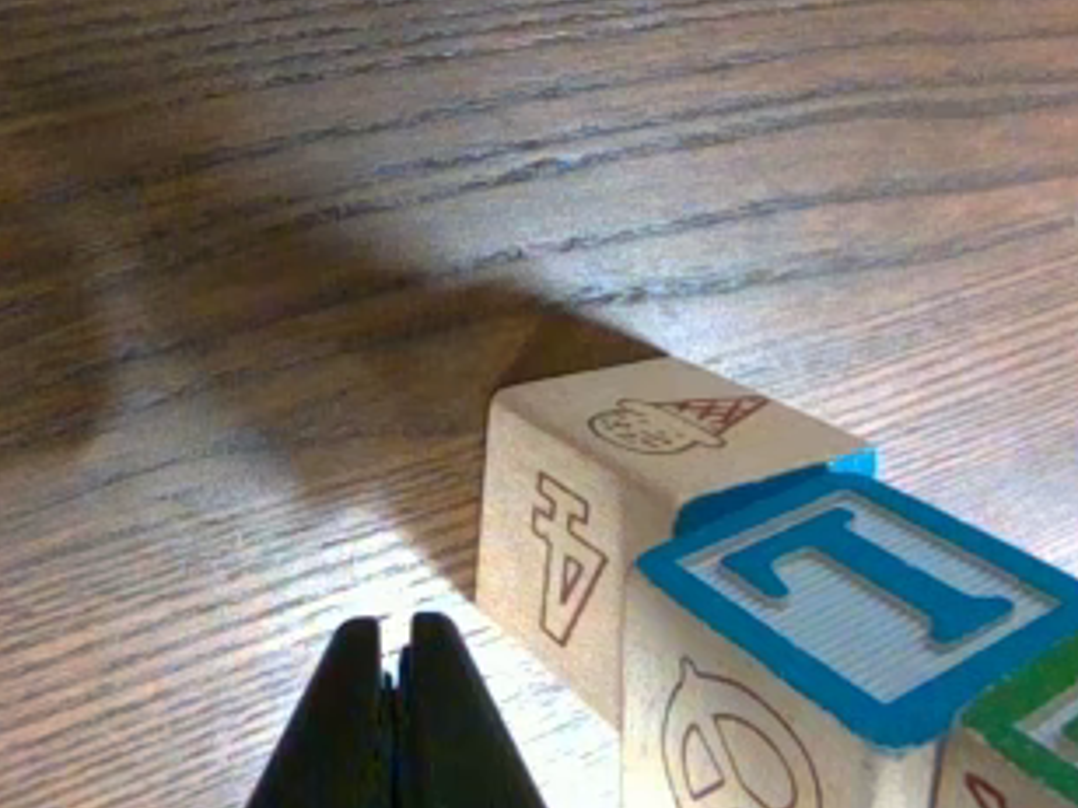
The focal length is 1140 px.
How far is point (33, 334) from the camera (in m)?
0.102
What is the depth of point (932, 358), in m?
0.176
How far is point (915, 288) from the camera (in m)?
0.169
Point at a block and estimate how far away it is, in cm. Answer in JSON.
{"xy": [834, 610], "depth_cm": 9.6}
